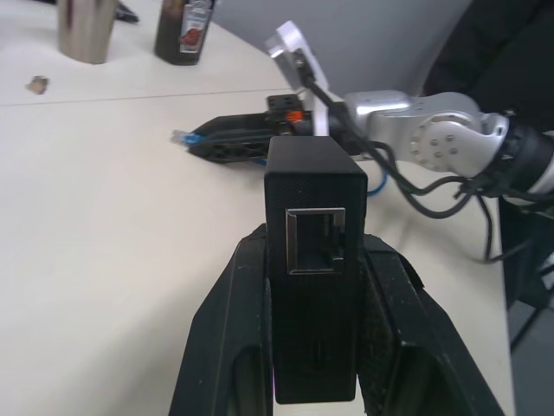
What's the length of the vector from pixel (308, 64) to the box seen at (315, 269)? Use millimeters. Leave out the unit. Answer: 215
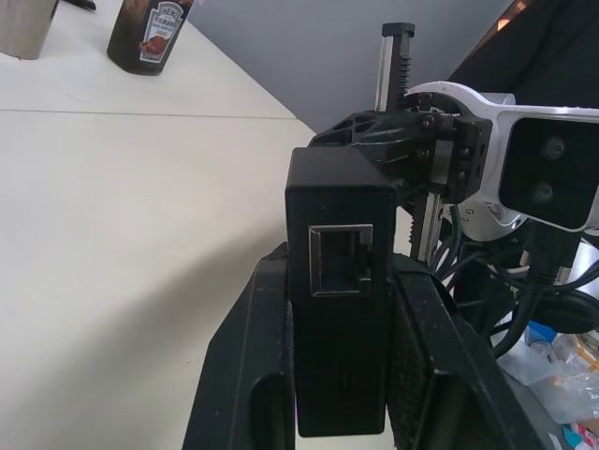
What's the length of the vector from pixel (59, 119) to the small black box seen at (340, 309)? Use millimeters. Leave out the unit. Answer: 305
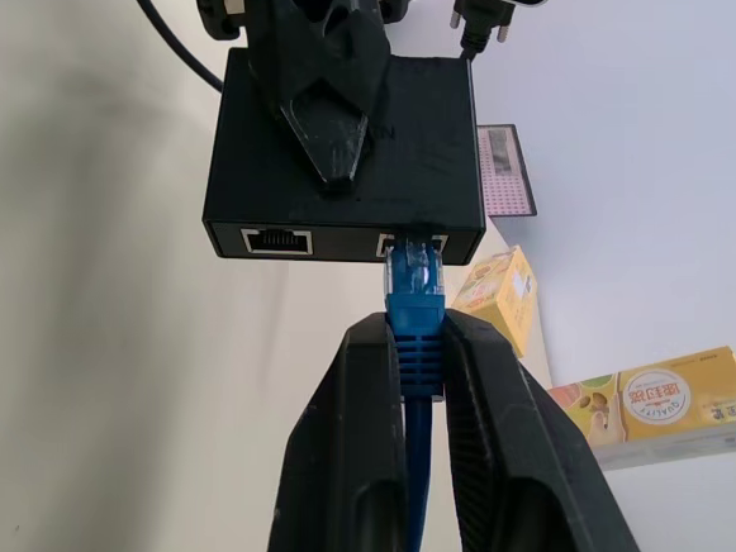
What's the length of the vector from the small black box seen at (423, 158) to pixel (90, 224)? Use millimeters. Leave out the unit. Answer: 151
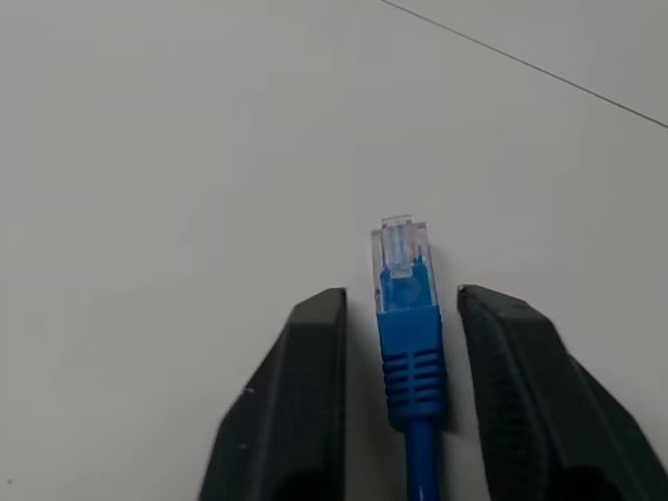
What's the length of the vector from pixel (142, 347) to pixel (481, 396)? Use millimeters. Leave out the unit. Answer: 61
